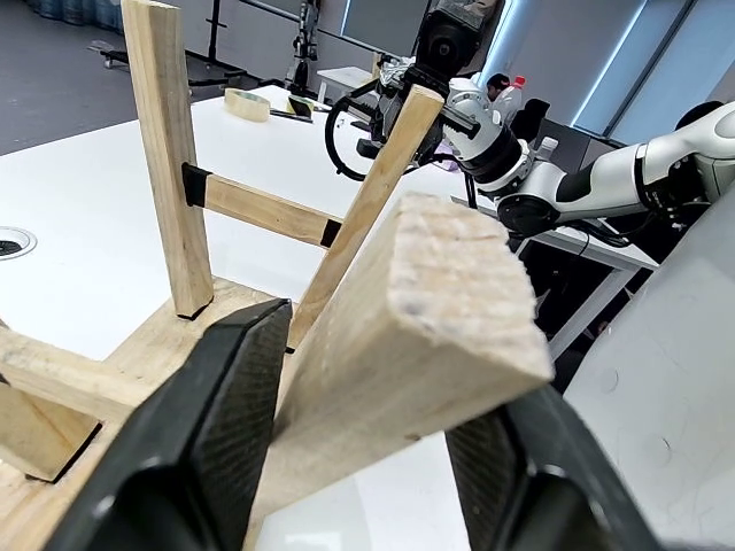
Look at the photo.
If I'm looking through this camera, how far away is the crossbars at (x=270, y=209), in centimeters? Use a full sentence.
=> Seen from the camera, the crossbars at (x=270, y=209) lies at a depth of 24.5 cm.
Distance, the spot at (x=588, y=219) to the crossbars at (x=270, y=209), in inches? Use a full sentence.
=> A straight line from the spot at (x=588, y=219) to the crossbars at (x=270, y=209) would be 14.5 in long.
